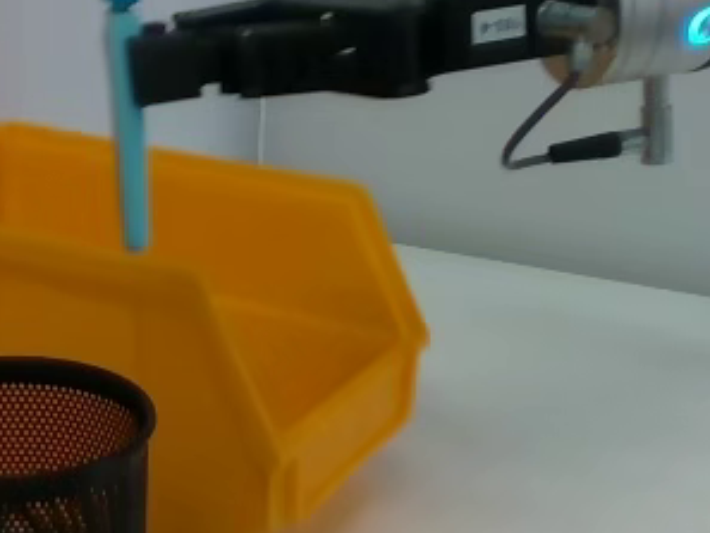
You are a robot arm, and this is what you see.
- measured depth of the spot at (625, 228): 920 mm
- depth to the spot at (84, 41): 744 mm
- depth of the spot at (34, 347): 526 mm
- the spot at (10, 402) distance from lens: 447 mm
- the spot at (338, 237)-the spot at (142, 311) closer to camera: The spot at (142, 311)
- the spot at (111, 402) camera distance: 438 mm
